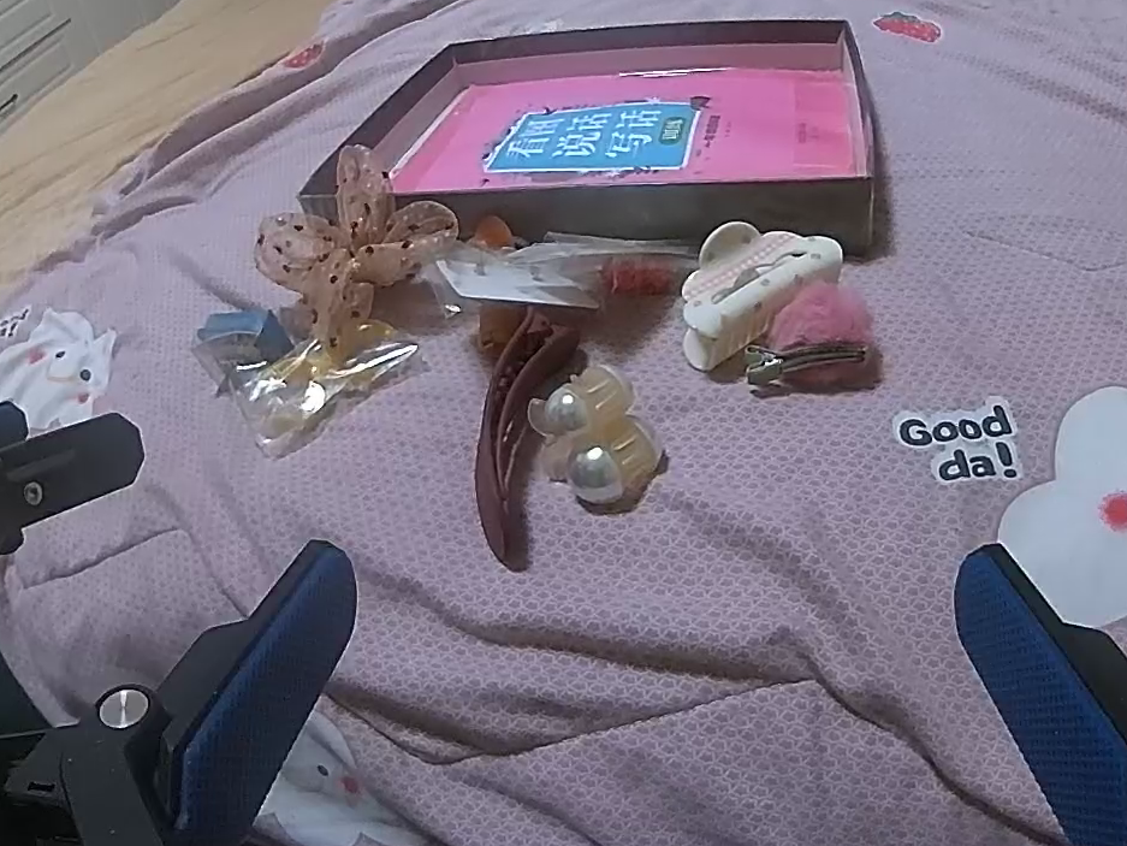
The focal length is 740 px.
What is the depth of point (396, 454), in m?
0.279
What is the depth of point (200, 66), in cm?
83.6
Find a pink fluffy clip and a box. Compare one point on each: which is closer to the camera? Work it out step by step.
Pink fluffy clip: at (819, 345), depth ≈ 27.3 cm
Box: at (659, 129), depth ≈ 44.2 cm
Comparison: 27.3 < 44.2
Closer: pink fluffy clip
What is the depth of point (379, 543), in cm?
24.8
